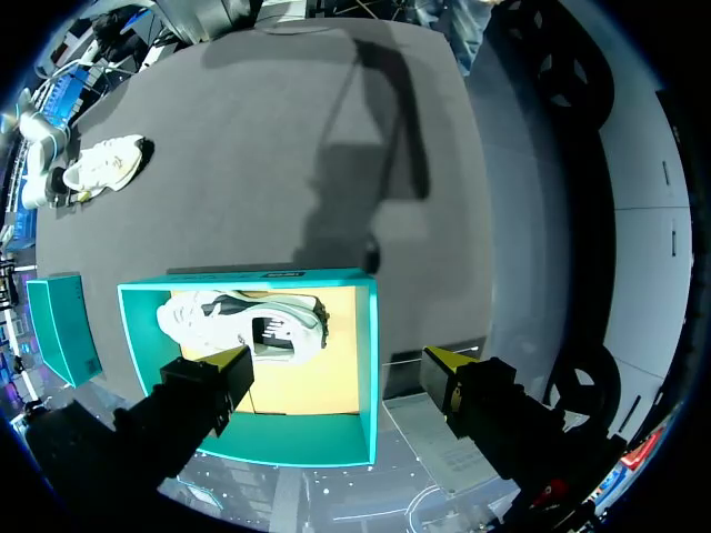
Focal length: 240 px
The point at (163, 179) — depth?
A. 34.2 centimetres
B. 24.2 centimetres
Answer: A
The point at (276, 97) — depth?
A. 34.7 centimetres
B. 56.7 centimetres
Answer: A
The point at (367, 253) — depth?
A. 146.0 centimetres
B. 75.0 centimetres
C. 19.8 centimetres
D. 38.5 centimetres
Answer: D
The point at (353, 438) — depth?
A. 68.1 centimetres
B. 15.9 centimetres
C. 7.7 centimetres
D. 32.9 centimetres
Answer: D
